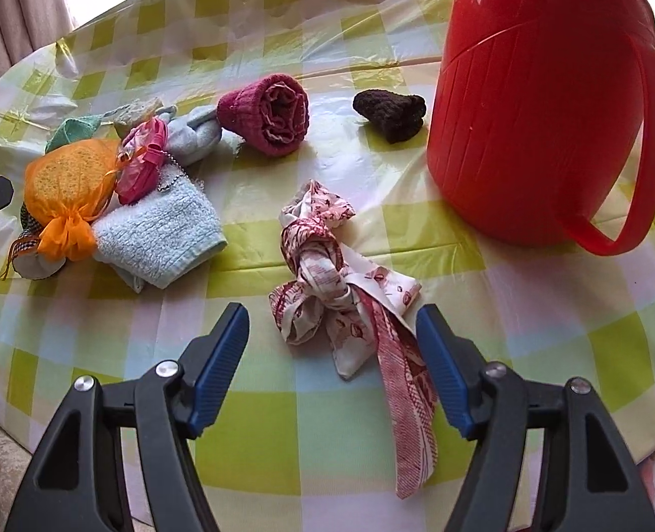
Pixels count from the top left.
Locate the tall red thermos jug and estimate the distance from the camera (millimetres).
column 535, row 76, 88mm

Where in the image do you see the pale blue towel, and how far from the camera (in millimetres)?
column 162, row 238, 172mm

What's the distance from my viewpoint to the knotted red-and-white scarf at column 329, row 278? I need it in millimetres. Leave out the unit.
134

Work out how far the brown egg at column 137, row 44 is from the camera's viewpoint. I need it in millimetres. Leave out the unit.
Not in this picture.

